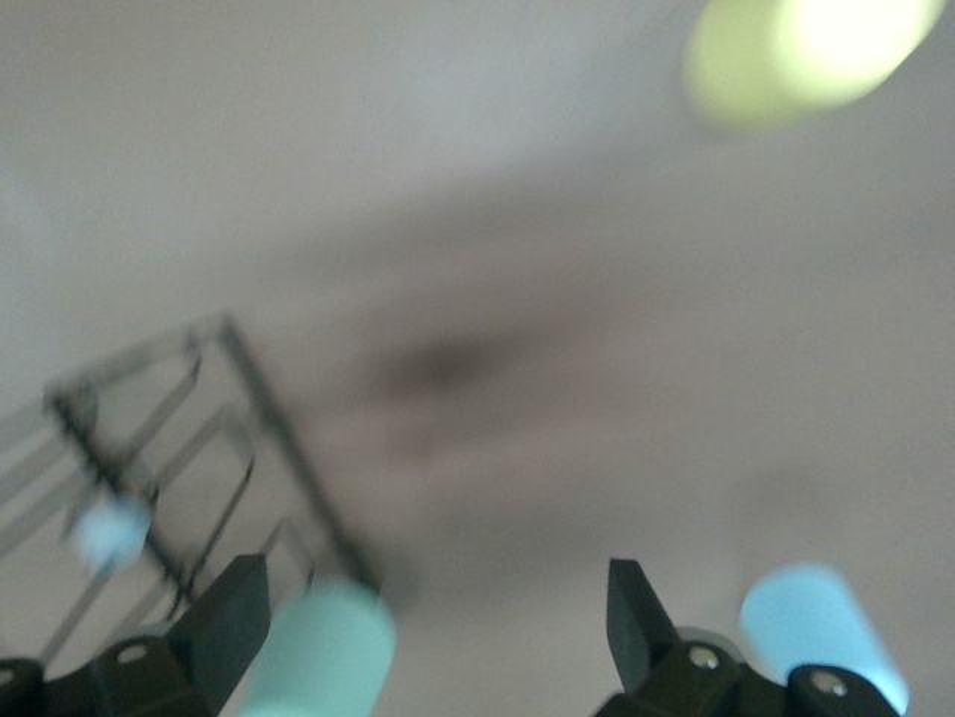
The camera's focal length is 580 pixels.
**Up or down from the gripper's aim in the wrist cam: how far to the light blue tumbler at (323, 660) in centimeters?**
down 12.4 cm

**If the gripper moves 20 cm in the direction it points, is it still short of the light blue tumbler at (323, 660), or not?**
nope

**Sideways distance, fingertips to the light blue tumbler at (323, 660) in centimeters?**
left 7.6 cm

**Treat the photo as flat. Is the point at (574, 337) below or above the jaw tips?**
above

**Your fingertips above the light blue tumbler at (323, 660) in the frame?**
yep

